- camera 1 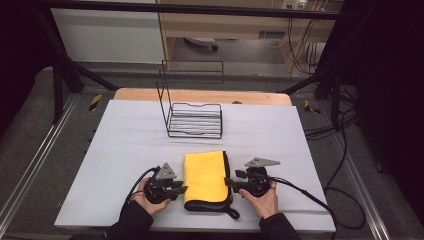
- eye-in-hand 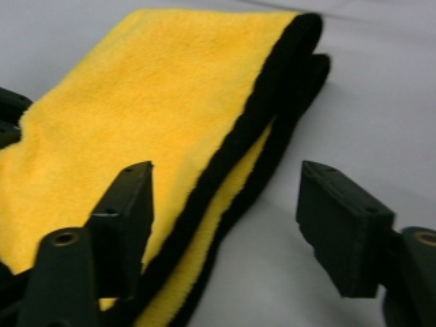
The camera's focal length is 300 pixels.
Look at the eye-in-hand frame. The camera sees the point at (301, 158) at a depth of 146 millimeters.
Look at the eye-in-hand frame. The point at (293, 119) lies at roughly 140 millimeters from the camera.
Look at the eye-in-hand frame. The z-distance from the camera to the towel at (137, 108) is 161 millimeters.
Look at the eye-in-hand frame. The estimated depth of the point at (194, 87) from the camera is 157 millimeters.
